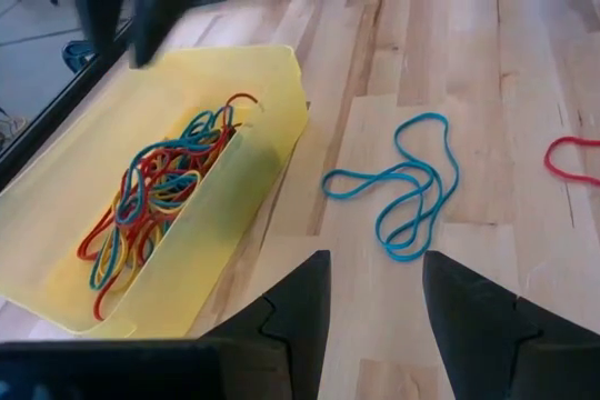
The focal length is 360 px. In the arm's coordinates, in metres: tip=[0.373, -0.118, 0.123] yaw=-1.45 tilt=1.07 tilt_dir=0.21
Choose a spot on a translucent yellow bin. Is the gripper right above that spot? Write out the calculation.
Translucent yellow bin: at (45, 212)
Going straight down, the gripper lands at: (400, 373)
Offset right in the picture ≈ -0.289 m
Offset up in the picture ≈ 0.138 m
Picture right, in the arm's axes = (cos(yaw), sin(yaw)) = (cos(-1.45), sin(-1.45)) = (0.121, -0.993)
Picture up, in the arm's axes = (-sin(yaw), cos(yaw)) = (0.993, 0.121)
Move = offset right * picture right + offset up * picture up = -0.289 * (0.121, -0.993) + 0.138 * (0.993, 0.121) = (0.102, 0.304) m
New position = tip + move = (0.373, -0.118) + (0.102, 0.304) = (0.475, 0.186) m
Length of the move = sqrt(0.102^2 + 0.304^2) = 0.321 m
Lined up (within 0.02 m)? 0.321 >= 0.02, so no
